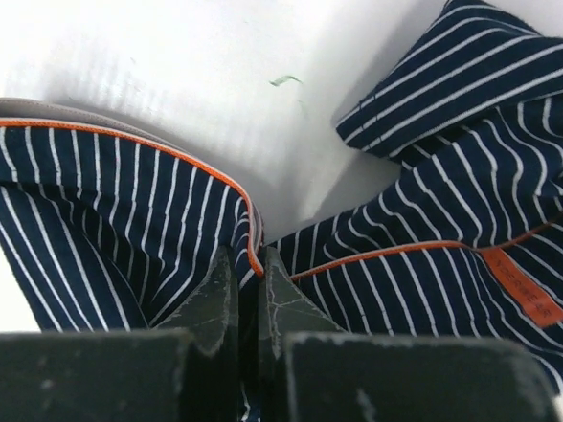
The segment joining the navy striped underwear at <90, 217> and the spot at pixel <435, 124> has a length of 0.117 metres.
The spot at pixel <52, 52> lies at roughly 0.132 metres from the camera.
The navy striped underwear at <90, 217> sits 0.136 metres from the camera.
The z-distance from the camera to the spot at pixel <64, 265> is 0.127 metres.
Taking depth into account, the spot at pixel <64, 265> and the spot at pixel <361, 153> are 0.107 metres apart.
